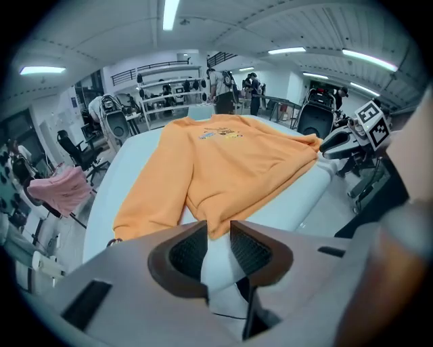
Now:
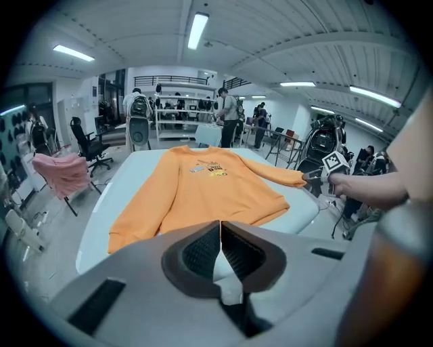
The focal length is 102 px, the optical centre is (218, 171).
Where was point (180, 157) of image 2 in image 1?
[185, 128]
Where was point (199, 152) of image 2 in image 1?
[203, 122]
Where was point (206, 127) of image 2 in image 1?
[197, 107]
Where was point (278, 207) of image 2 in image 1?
[309, 157]
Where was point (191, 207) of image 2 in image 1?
[217, 169]
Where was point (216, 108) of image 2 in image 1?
[204, 86]
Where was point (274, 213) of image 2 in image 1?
[307, 164]
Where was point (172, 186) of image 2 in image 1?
[186, 153]
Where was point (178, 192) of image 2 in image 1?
[195, 159]
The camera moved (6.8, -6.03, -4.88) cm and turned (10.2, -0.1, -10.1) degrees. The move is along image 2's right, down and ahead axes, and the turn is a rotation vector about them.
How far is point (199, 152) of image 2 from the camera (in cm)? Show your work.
In image 1: (203, 122)
Lens distortion: small
With the camera's turn undone = (203, 122) rotated by (-10.2, 0.1, 10.1) degrees = (211, 141)
Shift in x = 211 - 199 = 12 px
Pixels from centre = 211 - 218 = -7 px
Depth = (focal length * move right - pixels from centre * move ahead) / shift = (102 * 6.8 - (-7) * (-4.88)) / 12 = (693.6 - 34.16) / 12 = 659.44 / 12 = 55.0 cm
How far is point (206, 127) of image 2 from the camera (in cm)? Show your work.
In image 1: (197, 107)
Lens distortion: too large to triangulate
Depth: about 249.2 cm
